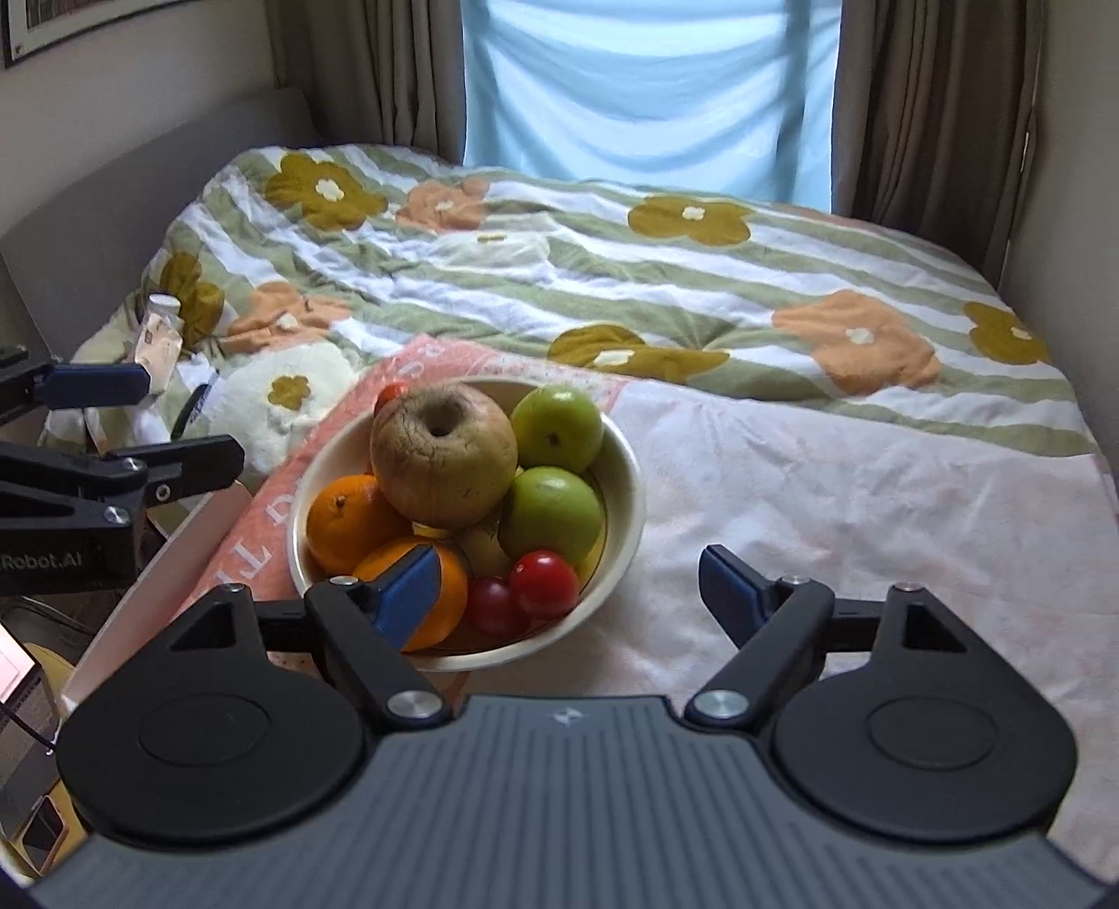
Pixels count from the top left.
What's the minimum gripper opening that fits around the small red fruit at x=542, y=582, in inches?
about 1.3 in
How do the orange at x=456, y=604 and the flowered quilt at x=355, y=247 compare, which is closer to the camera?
the orange
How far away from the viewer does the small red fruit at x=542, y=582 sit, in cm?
about 22.2 cm
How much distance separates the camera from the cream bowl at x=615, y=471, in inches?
about 11.2 in
